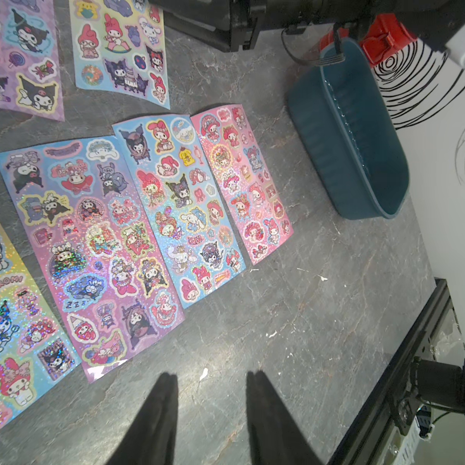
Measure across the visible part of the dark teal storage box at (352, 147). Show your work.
True size ≈ 19.9 cm
Edges: (321, 68), (379, 216)
Apparent size = √((379 - 321)² + (216 - 68)²) = 159 px
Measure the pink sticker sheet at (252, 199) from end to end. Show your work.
True size ≈ 17.0 cm
Edges: (214, 108), (274, 250)
Apparent size = √((274 - 214)² + (250 - 108)²) = 154 px
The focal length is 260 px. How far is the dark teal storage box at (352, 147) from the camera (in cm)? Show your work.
Depth = focal length · true size / apparent size = 260 · 19.9 / 159 = 32.5 cm
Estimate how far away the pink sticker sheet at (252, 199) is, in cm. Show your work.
Depth = focal length · true size / apparent size = 260 · 17.0 / 154 = 28.7 cm
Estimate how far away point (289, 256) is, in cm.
34.0
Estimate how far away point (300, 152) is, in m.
0.387
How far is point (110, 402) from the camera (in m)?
0.199
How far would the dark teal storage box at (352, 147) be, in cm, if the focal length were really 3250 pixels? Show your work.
Depth = focal length · true size / apparent size = 3250 · 19.9 / 159 = 406.8 cm
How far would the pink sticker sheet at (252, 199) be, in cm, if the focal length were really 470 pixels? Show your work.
Depth = focal length · true size / apparent size = 470 · 17.0 / 154 = 51.9 cm
